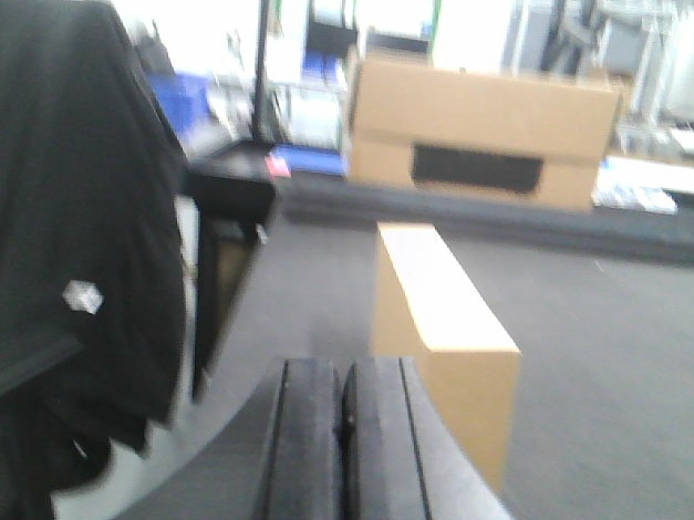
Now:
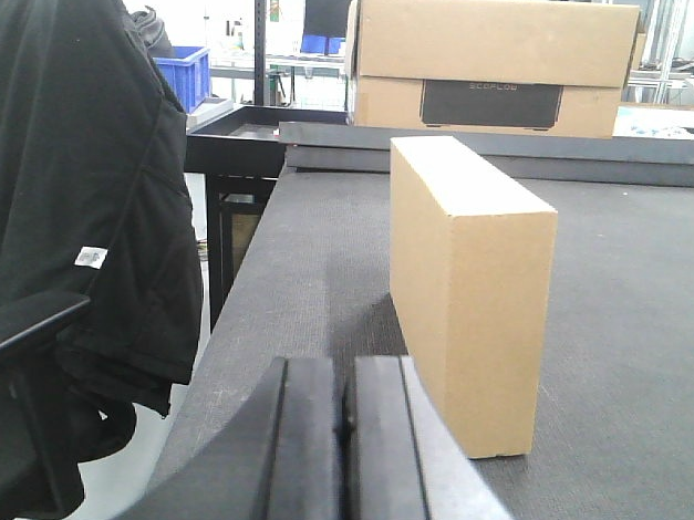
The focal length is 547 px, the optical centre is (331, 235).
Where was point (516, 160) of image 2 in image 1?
[498, 227]
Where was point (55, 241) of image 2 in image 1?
[48, 279]
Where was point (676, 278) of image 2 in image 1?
[639, 368]
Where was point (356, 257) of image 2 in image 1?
[341, 325]
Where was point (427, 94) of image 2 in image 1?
[418, 156]
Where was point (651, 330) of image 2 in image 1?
[610, 426]
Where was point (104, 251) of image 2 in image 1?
[95, 291]
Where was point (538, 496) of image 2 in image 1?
out of view
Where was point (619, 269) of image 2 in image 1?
[587, 354]
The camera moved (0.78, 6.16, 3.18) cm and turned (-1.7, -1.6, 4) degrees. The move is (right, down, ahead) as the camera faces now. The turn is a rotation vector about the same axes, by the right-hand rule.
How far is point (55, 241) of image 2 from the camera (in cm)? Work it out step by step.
In image 1: (48, 279)
Lens distortion: small
Corrected for the turn = (48, 279) rotated by (1.7, 1.6, -4) degrees = (71, 281)
Parallax in y = 281 − 241 = 40 px
Pixels from centre = 281 − 235 = 46 px
Depth = (focal length × move down − pixels from centre × move ahead) ÷ parallax = (547 × 6.16 − 46 × 3.18) ÷ 40 = (3369.52 − 146.28) ÷ 40 = 3223.24 ÷ 40 = 80.6 cm
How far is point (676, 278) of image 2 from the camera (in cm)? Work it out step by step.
In image 1: (639, 368)
Lens distortion: small
Corrected for the turn = (639, 368) rotated by (1.7, 1.6, -4) degrees = (666, 330)
Parallax in y = 330 − 278 = 52 px
Pixels from centre = 330 − 235 = 95 px
Depth = (focal length × move down − pixels from centre × move ahead) ÷ parallax = (547 × 6.16 − 95 × 3.18) ÷ 52 = (3369.52 − 302.1) ÷ 52 = 3067.42 ÷ 52 = 59.0 cm
